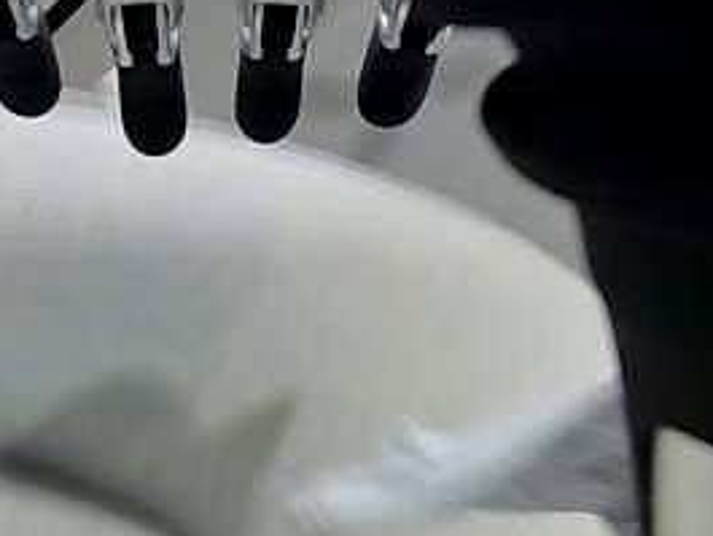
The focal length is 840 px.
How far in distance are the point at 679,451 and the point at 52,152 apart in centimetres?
37.9

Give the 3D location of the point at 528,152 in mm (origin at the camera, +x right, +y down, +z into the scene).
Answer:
(13, -9, 69)

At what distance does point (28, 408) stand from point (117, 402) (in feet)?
0.16

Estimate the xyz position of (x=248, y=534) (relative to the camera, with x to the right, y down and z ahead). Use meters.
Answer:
(-0.063, 0.155, 0.490)

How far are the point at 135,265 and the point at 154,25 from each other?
285 mm

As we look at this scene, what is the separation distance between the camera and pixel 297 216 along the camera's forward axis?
0.46 m

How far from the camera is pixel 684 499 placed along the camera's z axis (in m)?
0.08

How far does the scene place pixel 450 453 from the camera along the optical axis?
233 mm

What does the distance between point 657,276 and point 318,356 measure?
40.6cm

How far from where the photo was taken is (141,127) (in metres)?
0.20

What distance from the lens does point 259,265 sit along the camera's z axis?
1.494ft

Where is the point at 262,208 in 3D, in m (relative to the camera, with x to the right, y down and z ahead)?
(-0.051, -0.032, 0.451)

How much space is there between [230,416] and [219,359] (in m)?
0.04

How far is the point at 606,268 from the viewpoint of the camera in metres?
0.07

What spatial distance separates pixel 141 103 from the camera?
0.19 m

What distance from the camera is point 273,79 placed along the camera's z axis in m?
0.19

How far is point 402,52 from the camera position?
162mm

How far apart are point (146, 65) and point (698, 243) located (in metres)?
0.14
